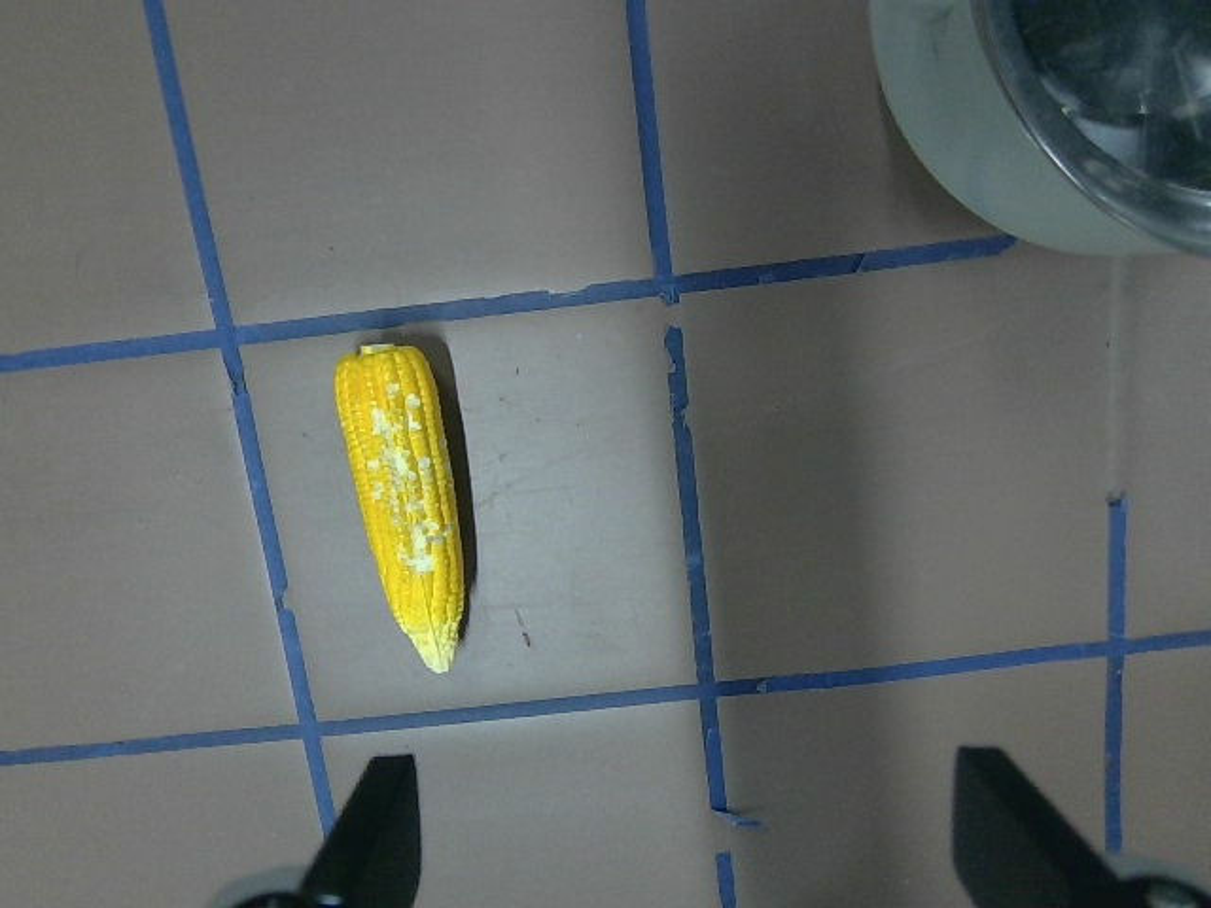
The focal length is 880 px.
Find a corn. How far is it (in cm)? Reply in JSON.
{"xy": [388, 407], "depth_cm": 43.3}
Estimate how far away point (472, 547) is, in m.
0.500
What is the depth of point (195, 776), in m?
0.536
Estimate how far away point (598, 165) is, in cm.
45.0
